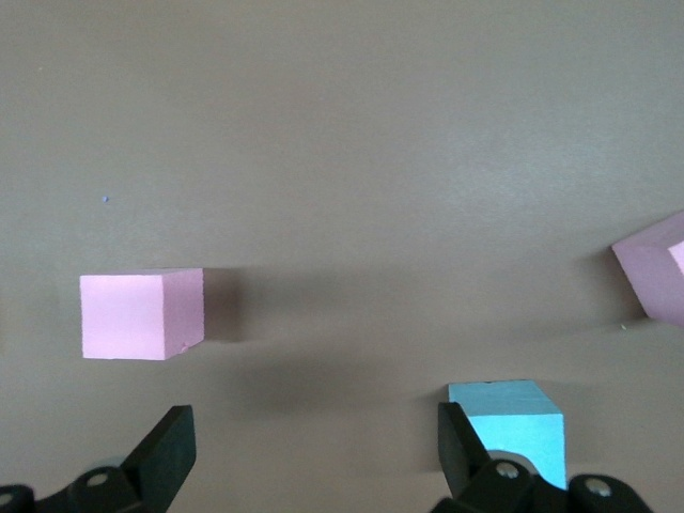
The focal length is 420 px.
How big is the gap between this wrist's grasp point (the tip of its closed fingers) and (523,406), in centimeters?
17.0

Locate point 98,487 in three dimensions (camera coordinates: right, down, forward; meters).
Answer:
(-0.059, 0.055, 0.099)

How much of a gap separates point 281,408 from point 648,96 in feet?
1.171

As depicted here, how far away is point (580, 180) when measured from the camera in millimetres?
297

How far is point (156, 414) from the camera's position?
1.146ft

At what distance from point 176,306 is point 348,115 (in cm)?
19.0

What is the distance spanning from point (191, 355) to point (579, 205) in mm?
323

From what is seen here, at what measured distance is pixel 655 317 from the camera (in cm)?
28.6

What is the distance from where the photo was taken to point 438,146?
307mm

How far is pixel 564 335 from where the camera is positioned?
0.999 ft

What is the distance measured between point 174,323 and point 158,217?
97 millimetres

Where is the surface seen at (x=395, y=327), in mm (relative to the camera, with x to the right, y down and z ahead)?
(40, 53, 319)

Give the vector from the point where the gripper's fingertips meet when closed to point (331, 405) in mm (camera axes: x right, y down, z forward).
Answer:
(1, 58, 165)

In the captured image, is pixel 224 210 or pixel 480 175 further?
pixel 224 210

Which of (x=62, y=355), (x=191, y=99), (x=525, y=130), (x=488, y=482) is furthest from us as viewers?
(x=62, y=355)

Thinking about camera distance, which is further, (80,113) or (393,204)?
(80,113)

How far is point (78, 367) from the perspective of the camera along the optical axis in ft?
1.168

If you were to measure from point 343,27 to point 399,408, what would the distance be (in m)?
0.296

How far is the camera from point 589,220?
298 mm

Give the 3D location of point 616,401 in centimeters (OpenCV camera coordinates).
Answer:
(20.1, 10.6, 30.3)

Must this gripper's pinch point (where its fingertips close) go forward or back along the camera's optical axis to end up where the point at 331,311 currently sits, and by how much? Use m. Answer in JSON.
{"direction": "forward", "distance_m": 0.161}

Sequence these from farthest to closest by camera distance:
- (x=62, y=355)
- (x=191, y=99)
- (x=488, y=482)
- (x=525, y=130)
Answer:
(x=62, y=355) > (x=191, y=99) > (x=525, y=130) > (x=488, y=482)

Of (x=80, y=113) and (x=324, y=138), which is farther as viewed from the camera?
(x=80, y=113)

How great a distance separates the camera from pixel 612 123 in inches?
11.48

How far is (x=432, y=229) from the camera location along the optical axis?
311 millimetres

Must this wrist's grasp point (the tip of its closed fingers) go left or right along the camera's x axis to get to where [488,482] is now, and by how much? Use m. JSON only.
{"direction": "right", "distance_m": 0.046}

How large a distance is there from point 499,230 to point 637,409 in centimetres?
16.6
